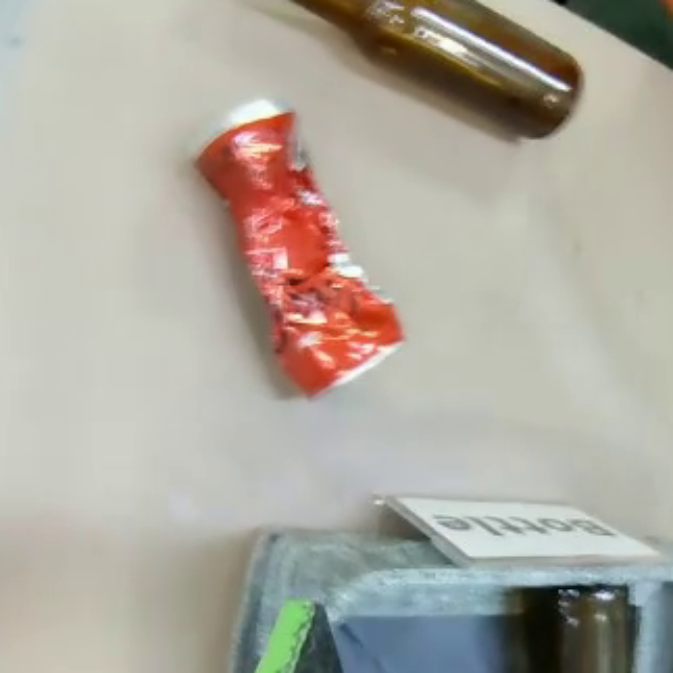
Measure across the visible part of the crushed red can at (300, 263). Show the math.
Actual size ≈ 11.9 cm
Edge pixels: (227, 117), (356, 374)
Apparent size = √((356 − 227)² + (374 − 117)²) = 288 px
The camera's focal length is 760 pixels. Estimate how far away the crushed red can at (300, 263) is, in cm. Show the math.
Distance = focal length × actual size ÷ apparent size = 760 × 11.9 ÷ 288 = 31.4 cm
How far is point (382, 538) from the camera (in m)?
0.34
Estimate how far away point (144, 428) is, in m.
0.30
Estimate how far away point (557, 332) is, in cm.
41.6
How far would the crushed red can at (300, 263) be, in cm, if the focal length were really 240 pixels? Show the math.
Distance = focal length × actual size ÷ apparent size = 240 × 11.9 ÷ 288 = 9.9 cm
